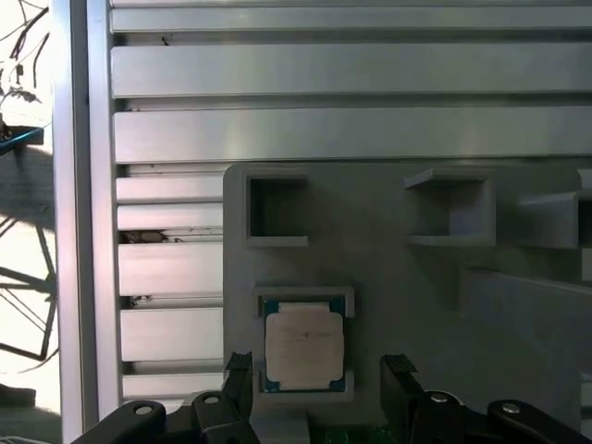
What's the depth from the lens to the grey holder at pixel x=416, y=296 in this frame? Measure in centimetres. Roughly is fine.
22
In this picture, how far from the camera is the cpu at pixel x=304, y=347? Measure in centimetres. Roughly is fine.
20
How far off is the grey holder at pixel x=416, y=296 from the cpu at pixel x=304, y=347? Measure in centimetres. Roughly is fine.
7
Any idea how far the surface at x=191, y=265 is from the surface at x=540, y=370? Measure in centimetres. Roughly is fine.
22
